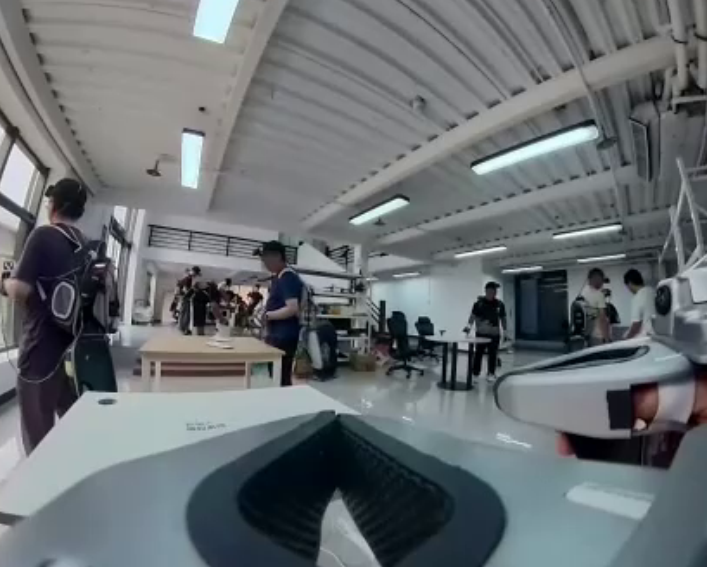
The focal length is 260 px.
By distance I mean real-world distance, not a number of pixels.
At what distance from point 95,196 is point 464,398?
6.425 metres

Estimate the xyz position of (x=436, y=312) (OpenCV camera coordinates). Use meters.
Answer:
(1.844, 0.628, 5.682)

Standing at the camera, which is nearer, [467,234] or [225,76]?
[225,76]

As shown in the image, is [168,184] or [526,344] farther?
[526,344]

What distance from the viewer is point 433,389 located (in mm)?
3624

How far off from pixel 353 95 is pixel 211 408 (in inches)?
95.26

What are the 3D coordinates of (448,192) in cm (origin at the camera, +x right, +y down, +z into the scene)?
(142.9, -135.3, 371.8)

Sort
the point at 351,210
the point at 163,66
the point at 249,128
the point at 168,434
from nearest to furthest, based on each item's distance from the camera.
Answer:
the point at 168,434
the point at 163,66
the point at 249,128
the point at 351,210

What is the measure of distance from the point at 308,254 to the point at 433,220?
2.926 metres

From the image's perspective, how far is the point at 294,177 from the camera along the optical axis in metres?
3.397

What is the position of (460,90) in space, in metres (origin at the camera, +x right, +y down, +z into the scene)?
(0.914, -1.597, 1.831)

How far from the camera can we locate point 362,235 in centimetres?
540.9

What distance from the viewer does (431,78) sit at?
1738 mm

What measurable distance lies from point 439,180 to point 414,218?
58.59 inches

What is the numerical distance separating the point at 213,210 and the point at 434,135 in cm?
375.2

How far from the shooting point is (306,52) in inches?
59.73

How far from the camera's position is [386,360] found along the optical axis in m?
5.168

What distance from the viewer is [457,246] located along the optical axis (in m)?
5.571

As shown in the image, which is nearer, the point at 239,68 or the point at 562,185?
the point at 239,68

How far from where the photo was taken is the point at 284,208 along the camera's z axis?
4.500 m

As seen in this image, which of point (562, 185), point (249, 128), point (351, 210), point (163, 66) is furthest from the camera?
point (351, 210)

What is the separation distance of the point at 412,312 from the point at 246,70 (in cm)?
524.5

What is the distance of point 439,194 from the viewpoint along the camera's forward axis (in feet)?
12.505
